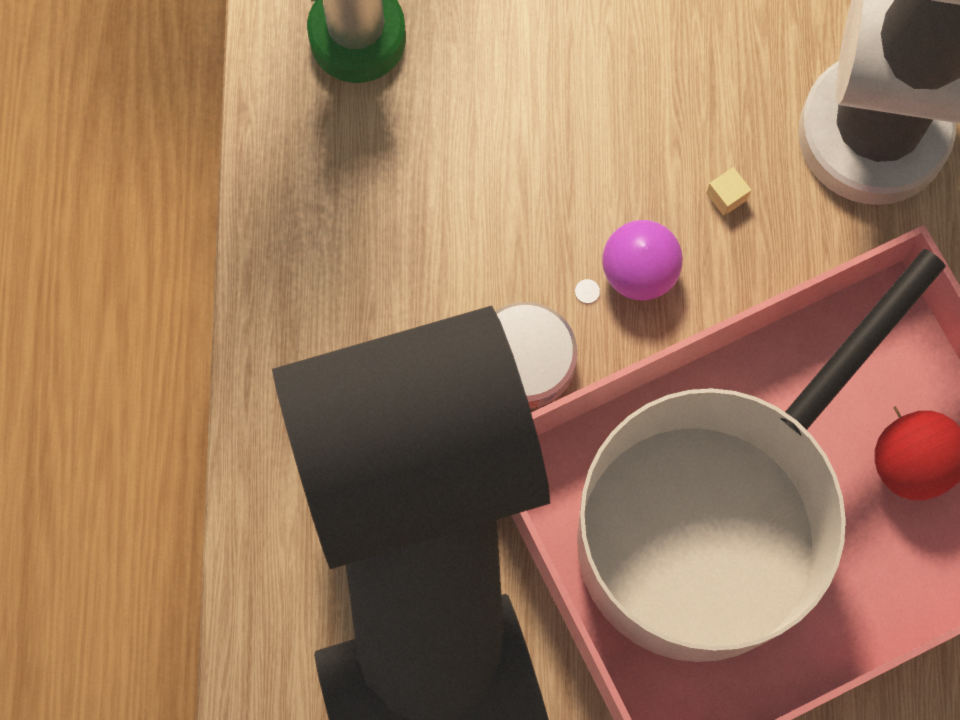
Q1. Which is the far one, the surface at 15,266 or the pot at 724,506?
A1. the surface at 15,266

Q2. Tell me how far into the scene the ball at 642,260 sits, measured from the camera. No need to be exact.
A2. about 5 ft

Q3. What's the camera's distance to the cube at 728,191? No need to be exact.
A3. about 5 ft

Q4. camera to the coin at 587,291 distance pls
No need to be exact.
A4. about 5 ft

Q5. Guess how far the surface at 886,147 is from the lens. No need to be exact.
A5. about 5 ft

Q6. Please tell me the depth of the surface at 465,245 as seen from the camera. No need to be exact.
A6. about 5 ft

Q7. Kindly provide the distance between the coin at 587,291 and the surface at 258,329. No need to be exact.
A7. about 1 ft

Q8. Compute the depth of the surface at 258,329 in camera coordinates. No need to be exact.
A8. about 5 ft

